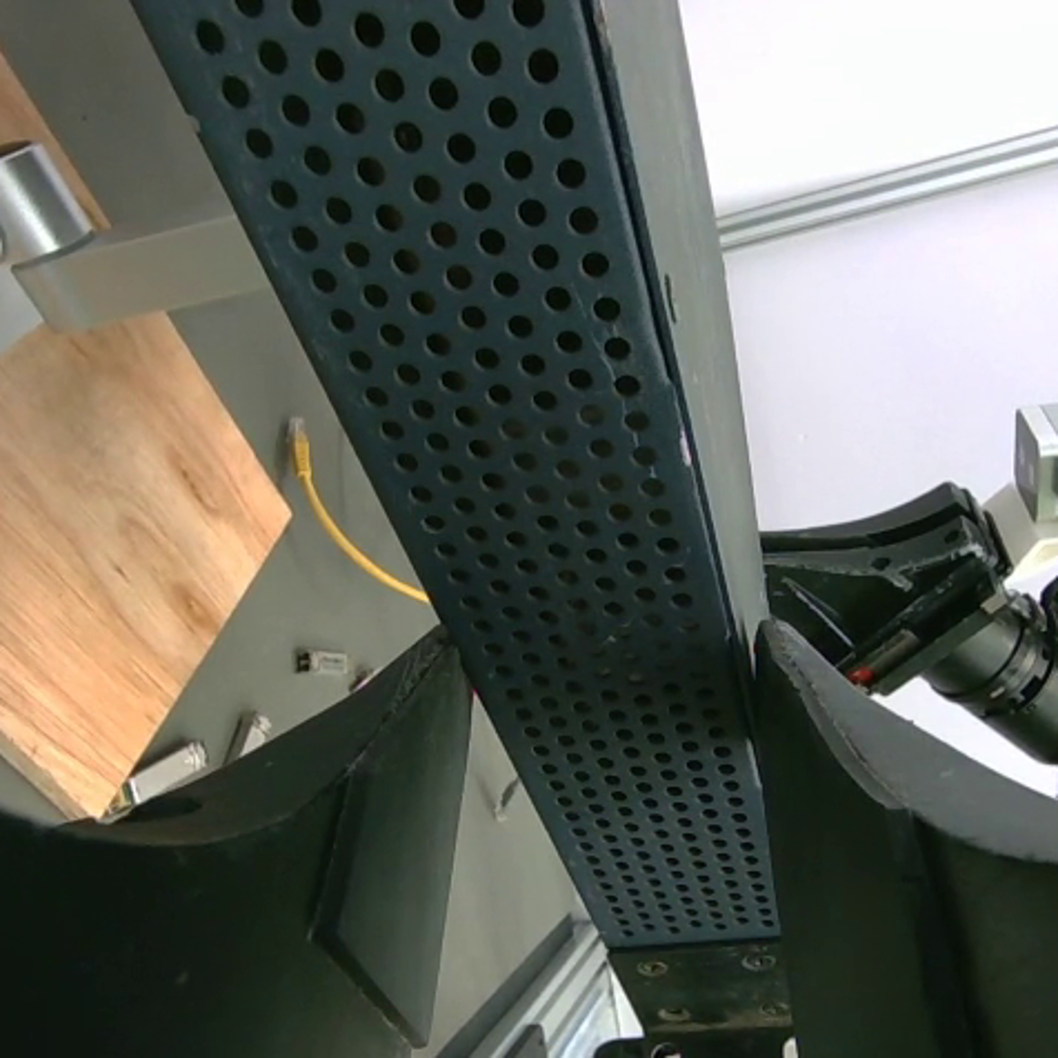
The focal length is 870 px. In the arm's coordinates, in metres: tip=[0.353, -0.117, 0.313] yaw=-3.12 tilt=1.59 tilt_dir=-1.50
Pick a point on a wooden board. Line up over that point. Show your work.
Wooden board: pixel (83, 512)
Spot straight below the gripper: (610, 641)
Offset right in the picture ≈ 0.062 m (as if seen from straight overhead; perspective puts the point's pixel left of the landing spot)
Offset up in the picture ≈ 0.182 m
Picture right, in the arm's axes = (cos(yaw), sin(yaw)) = (cos(-3.12), sin(-3.12)) = (-1.000, -0.022)
Picture up, in the arm's axes = (-sin(yaw), cos(yaw)) = (0.022, -1.000)
Move = offset right × picture right + offset up × picture up = 0.062 × (-1.000, -0.022) + 0.182 × (0.022, -1.000) = (-0.058, -0.183) m
Target = tip + move = (0.353, -0.117) + (-0.058, -0.183) = (0.295, -0.300) m
Length of the move = √((-0.058)² + (-0.183)²) = 0.192 m
Already lined up (within 0.02 m)? 0.192 ≥ 0.02, so no
